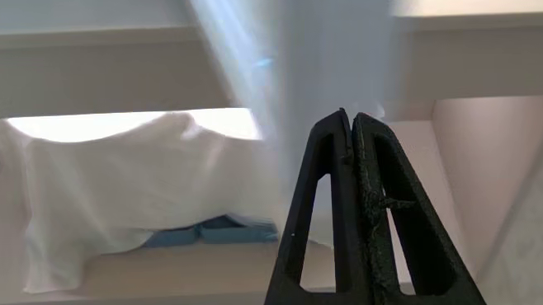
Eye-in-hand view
1. Work out how far the spot at pixel (425, 161) is from the camera's viewpoint.
37in
2. Nearer to camera: the spot at pixel (477, 6), or the spot at pixel (243, 180)?
the spot at pixel (477, 6)
3. Let me check the distance from the spot at pixel (36, 172) to the spot at pixel (117, 266).
8in
4. How far back from the lens is the spot at pixel (493, 171)?
28in
5. what is distance of the spot at pixel (36, 172) to the camera
30in
